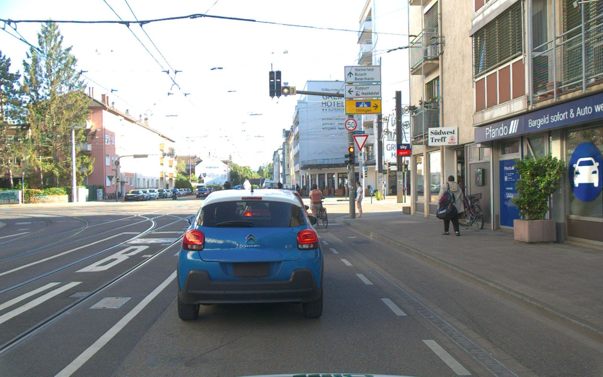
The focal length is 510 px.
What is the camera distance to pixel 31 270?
31.4ft

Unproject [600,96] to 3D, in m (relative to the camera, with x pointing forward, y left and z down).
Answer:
(9.43, -5.47, -1.57)

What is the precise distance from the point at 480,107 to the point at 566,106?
4.03 meters

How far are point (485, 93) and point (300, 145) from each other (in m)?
60.4

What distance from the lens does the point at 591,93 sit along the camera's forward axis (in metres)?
9.69

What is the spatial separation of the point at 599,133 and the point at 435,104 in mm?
6552

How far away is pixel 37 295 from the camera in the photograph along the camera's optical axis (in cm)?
731

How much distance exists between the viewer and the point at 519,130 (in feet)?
40.9

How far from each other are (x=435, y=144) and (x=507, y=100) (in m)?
5.04

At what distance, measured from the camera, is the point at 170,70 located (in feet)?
59.3

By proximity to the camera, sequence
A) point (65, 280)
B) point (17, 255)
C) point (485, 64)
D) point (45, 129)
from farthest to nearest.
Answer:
point (45, 129)
point (485, 64)
point (17, 255)
point (65, 280)

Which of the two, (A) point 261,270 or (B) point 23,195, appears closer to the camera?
(A) point 261,270

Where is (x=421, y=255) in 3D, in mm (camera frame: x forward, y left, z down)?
(10921, -2490, 1444)

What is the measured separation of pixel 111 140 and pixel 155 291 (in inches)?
2725

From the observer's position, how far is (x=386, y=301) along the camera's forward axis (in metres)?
7.00

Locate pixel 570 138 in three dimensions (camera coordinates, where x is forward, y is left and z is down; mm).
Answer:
(11413, -5942, -1016)

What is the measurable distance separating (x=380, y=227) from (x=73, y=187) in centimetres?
5109

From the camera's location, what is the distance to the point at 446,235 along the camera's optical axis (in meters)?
13.7

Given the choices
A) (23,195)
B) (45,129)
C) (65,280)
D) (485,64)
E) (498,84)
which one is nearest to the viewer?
(65,280)

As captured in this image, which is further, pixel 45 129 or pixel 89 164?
pixel 45 129

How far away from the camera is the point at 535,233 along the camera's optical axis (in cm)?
1134

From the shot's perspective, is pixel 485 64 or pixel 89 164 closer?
pixel 485 64

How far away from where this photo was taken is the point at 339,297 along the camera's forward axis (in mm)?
7166
